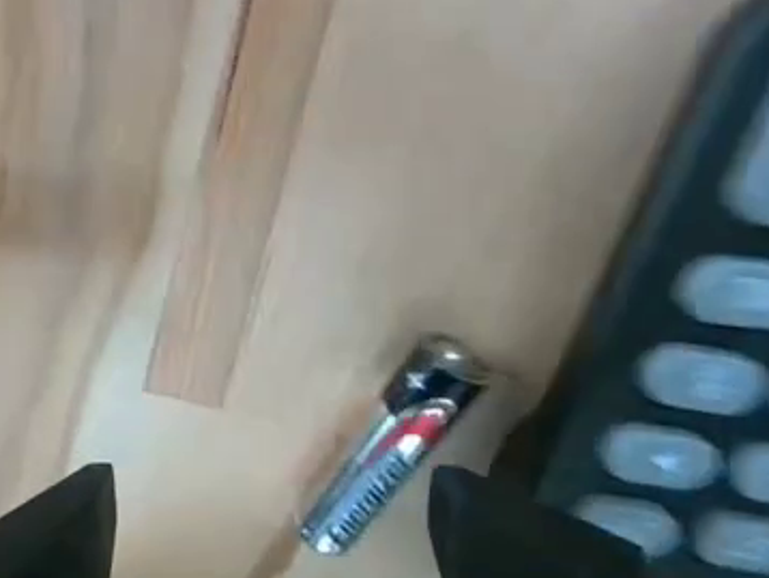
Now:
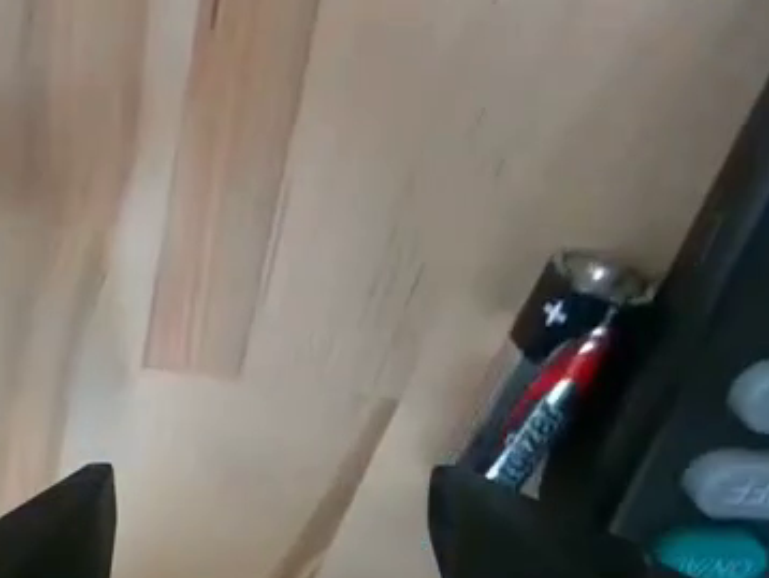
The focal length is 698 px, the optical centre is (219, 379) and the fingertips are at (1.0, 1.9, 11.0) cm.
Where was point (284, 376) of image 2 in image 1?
[258, 410]
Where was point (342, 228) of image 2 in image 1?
[309, 294]
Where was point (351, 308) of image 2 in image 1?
[317, 358]
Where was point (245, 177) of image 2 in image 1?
[236, 249]
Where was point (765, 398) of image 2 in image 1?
[622, 453]
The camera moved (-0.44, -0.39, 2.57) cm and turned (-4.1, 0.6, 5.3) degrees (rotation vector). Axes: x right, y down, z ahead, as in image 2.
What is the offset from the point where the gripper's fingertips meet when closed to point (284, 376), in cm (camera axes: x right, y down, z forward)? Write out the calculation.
Match in image 1: (258, 410)
Lens distortion: small
With the camera's turn undone = (258, 410) rotated by (4.1, -0.6, -5.3) degrees = (251, 357)
Disparity in x = 251 − 284 = -33 px
Pixels from centre = 251 − 219 = 32 px
Depth = (focal length × move right − pixels from centre × move ahead) ÷ disparity = (698 × (-0.44) − 32 × 2.57) ÷ (-33) = (-307.12 − 82.24) ÷ (-33) = -389.36 ÷ (-33) = 11.8 cm
Right of the camera = (x − centre x) × depth ÷ focal length = (284 − 219) × 11.8 ÷ 698 = 1.1 cm
Down from the camera = (y − centre y) × depth ÷ focal length = (376 − 379) × 11.8 ÷ 698 = -0.1 cm
Offset = (right, down, depth) − fingertips = (1.1, -0.1, 11.8) − (1.0, 1.9, 11.0) = (0.1, -2.0, 0.8) cm
Between the fingers? maybe
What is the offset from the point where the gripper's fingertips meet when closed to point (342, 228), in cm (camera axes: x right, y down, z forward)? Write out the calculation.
Match in image 1: (309, 294)
Lens distortion: small
With the camera's turn undone = (309, 294) rotated by (4.1, -0.6, -5.3) degrees = (292, 235)
Disparity in x = 292 − 342 = -50 px
Pixels from centre = 292 − 219 = 73 px
Depth = (focal length × move right − pixels from centre × move ahead) ÷ disparity = (698 × (-0.44) − 73 × 2.57) ÷ (-50) = (-307.12 − 187.61) ÷ (-50) = -494.73 ÷ (-50) = 9.9 cm
Right of the camera = (x − centre x) × depth ÷ focal length = (342 − 219) × 9.9 ÷ 698 = 1.7 cm
Down from the camera = (y − centre y) × depth ÷ focal length = (228 − 379) × 9.9 ÷ 698 = -2.1 cm
Offset = (right, down, depth) − fingertips = (1.7, -2.1, 9.9) − (1.0, 1.9, 11.0) = (0.7, -4.0, -1.1) cm
Between the fingers? no
